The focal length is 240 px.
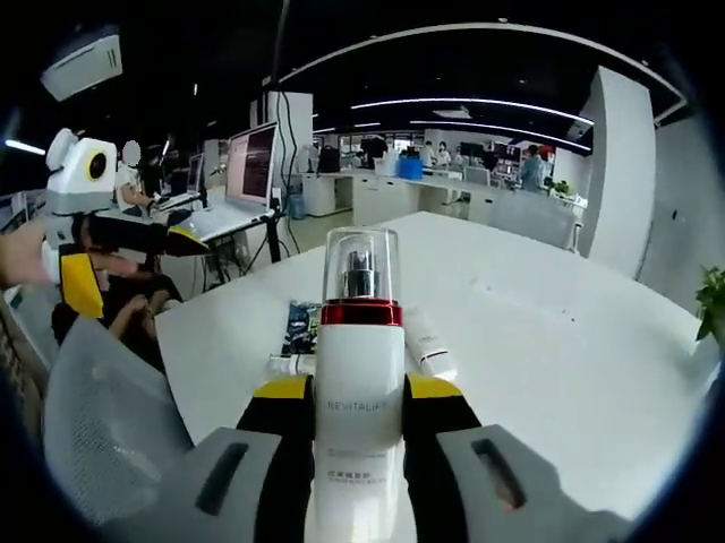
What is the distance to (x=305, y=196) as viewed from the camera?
3.716m

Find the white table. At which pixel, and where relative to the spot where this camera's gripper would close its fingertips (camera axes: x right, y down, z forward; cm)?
(544, 339), offset (32.0, 7.1, 19.6)

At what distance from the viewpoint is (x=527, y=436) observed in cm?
18.0

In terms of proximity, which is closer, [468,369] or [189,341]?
[468,369]

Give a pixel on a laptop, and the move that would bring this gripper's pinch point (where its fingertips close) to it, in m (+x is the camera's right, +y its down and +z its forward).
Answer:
[244,170], offset (-0.366, -0.360, 0.490)

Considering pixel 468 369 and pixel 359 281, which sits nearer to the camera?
pixel 359 281

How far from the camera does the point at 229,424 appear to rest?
21.1 centimetres

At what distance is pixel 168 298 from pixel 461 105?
5663 mm

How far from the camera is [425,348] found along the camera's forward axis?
12.00 inches

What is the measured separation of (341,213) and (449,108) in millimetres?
3466

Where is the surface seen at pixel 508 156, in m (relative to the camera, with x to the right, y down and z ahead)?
(2.884, -2.234, 3.639)

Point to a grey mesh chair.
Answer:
[102, 419]

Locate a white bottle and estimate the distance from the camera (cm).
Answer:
(360, 385), 8.6 cm

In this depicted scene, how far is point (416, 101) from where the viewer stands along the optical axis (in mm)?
3958

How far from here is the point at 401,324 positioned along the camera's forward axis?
104 mm

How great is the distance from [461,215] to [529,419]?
11.702 ft

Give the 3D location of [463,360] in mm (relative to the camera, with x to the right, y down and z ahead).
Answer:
(152, 133, 312)

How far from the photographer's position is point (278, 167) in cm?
387.6

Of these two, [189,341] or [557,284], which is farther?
[557,284]

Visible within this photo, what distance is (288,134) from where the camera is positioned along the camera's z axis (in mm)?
3809

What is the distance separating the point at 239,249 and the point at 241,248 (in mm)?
58
